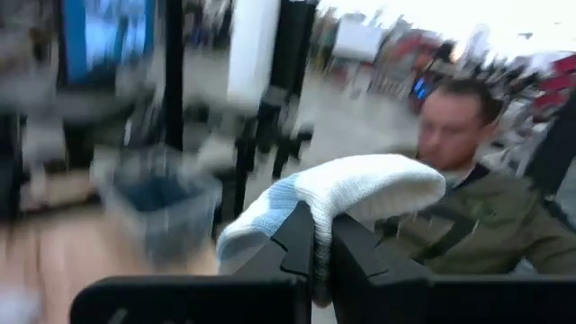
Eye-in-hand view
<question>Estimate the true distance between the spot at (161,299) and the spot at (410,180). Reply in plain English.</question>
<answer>I get 10.5 centimetres.</answer>
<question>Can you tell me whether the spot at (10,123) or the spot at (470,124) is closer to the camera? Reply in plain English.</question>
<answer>The spot at (10,123), it seems.</answer>
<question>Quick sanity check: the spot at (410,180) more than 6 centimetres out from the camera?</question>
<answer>Yes.</answer>
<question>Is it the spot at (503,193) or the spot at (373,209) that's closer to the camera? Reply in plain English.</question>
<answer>It looks like the spot at (373,209) is nearer.</answer>
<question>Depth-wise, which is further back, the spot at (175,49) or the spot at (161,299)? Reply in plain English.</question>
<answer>the spot at (175,49)</answer>
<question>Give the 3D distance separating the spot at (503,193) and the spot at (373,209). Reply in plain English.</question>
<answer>Looks like 65.6 centimetres.</answer>
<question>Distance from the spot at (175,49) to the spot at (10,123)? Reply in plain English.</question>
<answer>My estimate is 32.5 centimetres.</answer>
